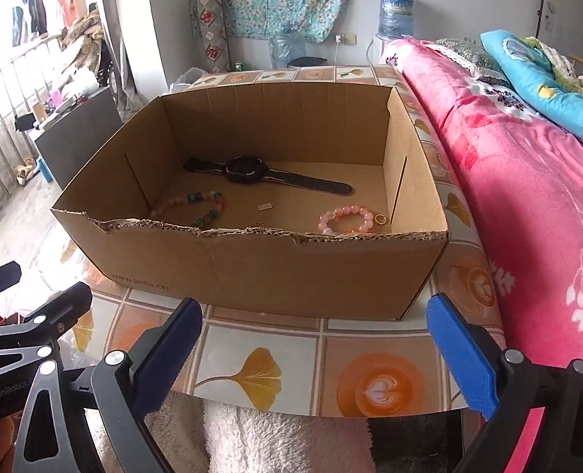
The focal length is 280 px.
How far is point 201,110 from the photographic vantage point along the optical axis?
1.087 ft

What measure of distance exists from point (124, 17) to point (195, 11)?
1.897 ft

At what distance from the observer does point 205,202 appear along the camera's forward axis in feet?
1.09

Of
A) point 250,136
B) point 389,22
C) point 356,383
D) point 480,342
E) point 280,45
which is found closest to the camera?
point 480,342

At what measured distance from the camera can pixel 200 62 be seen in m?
1.83

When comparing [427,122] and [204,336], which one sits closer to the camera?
[204,336]

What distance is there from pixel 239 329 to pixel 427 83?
0.63 m

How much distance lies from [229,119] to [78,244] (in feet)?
0.78

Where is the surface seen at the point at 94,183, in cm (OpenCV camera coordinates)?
(-20.4, -5.1, 23.2)

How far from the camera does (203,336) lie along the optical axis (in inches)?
8.72

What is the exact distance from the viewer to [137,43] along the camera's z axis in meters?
1.33

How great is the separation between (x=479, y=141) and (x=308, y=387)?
0.41 meters

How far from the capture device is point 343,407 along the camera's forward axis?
17.6cm

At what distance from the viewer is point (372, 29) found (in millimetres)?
1654

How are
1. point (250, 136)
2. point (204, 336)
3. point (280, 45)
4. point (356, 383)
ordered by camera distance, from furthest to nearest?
1. point (280, 45)
2. point (250, 136)
3. point (204, 336)
4. point (356, 383)

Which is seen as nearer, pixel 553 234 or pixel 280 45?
pixel 553 234

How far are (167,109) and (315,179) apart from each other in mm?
231

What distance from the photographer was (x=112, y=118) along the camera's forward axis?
52.14 inches

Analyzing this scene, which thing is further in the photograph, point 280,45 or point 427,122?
point 280,45

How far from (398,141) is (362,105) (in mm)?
76

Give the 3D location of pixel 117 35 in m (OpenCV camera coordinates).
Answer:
(-1.235, -1.335, 1.258)

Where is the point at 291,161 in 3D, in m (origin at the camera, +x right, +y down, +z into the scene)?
(0.000, -0.102, 0.369)

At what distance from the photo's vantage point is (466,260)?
0.24 meters
